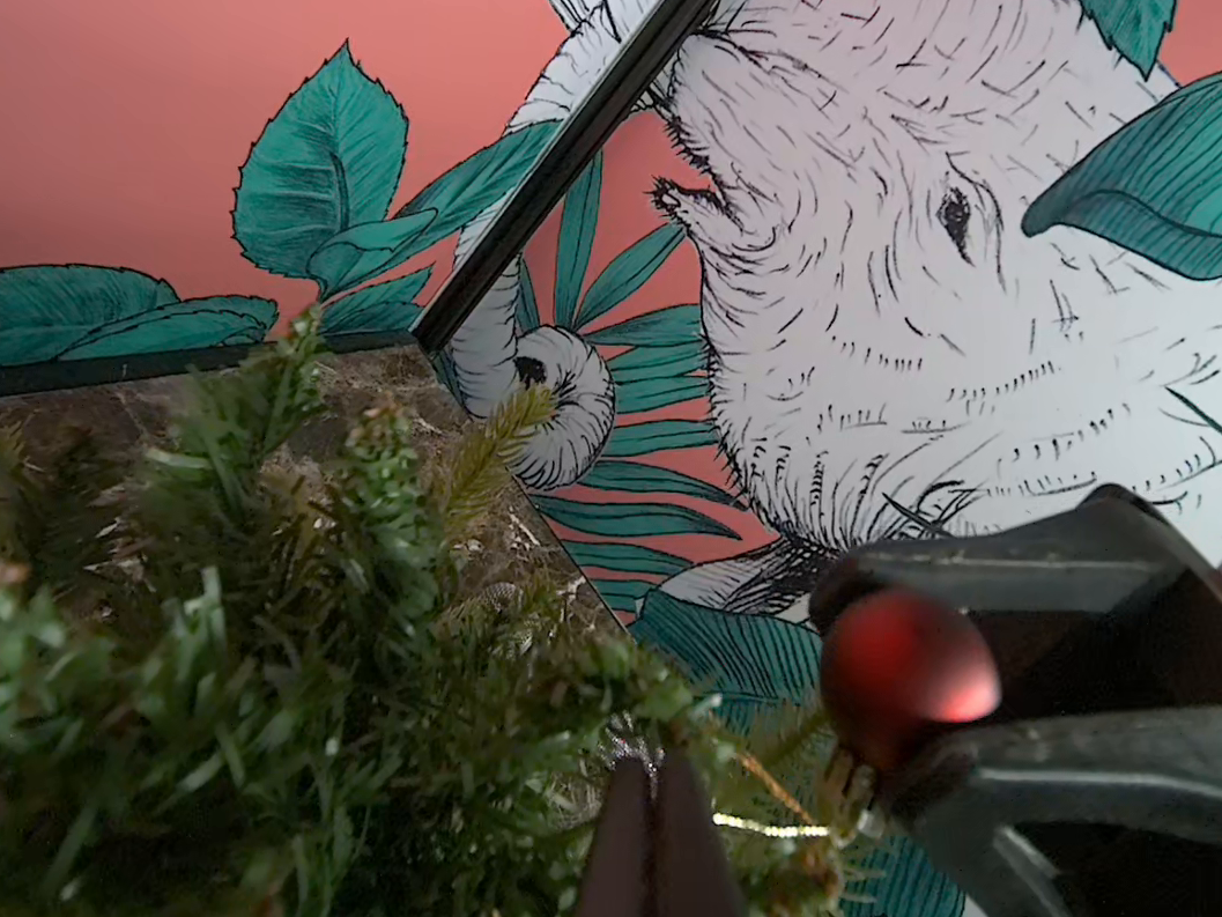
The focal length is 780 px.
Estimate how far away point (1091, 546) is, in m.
0.141
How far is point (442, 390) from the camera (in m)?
0.807
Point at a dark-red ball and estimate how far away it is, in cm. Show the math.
Location: (906, 665)
Endpoints: (828, 713), (976, 627)
Size in pixels = sqrt((976 - 828)**2 + (713 - 627)**2) = 171 px
Real size ~ 2.4 cm
Depth = focal length * real size / size in pixels = 780 * 2.4 / 171 = 10.9 cm
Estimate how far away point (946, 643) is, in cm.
10.6
